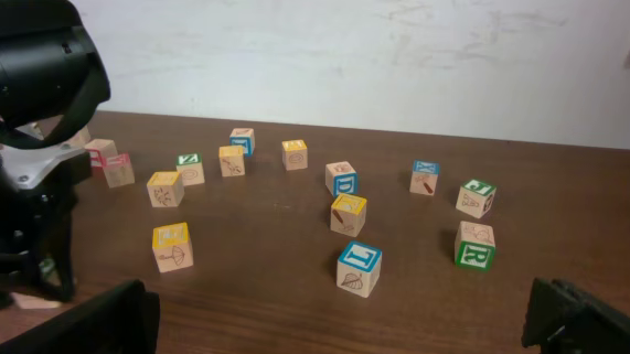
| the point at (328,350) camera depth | 27cm. |
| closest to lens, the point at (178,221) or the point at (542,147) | The point at (178,221). |
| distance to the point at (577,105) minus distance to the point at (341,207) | 17cm. |
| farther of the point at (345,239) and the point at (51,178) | The point at (345,239). |
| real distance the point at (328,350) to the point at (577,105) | 54cm. |
